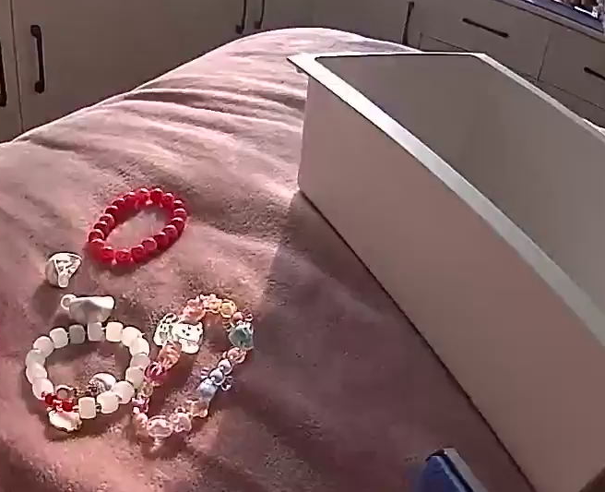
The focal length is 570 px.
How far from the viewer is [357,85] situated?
38.9 centimetres

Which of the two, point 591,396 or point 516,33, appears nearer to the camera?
point 591,396

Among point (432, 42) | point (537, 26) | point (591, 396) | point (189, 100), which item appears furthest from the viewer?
point (432, 42)

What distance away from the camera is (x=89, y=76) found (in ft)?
3.395

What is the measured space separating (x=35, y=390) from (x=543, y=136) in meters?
0.371

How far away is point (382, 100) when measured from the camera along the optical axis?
0.406 meters

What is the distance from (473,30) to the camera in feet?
4.782

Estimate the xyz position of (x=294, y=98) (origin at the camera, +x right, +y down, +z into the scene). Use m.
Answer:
(-0.004, -0.140, 0.530)

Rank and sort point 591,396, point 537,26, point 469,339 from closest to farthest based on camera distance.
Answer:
point 591,396 → point 469,339 → point 537,26

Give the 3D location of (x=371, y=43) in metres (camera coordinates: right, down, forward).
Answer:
(0.092, -0.250, 0.675)

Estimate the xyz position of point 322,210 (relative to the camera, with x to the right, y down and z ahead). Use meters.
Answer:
(0.014, -0.024, 0.391)

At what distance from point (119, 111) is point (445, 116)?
0.948 feet

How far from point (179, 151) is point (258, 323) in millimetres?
187

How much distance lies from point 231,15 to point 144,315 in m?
1.211

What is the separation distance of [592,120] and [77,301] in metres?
1.480

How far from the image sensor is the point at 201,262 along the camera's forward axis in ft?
1.121

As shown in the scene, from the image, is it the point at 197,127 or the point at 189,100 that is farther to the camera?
the point at 189,100

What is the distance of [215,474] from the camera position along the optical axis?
23.3 cm

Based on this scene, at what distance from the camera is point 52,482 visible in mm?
211

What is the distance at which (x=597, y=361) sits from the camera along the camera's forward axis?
0.197 m

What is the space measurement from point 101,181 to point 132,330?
0.496 feet

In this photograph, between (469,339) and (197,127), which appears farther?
(197,127)

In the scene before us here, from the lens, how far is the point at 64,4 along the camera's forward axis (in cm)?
90.1
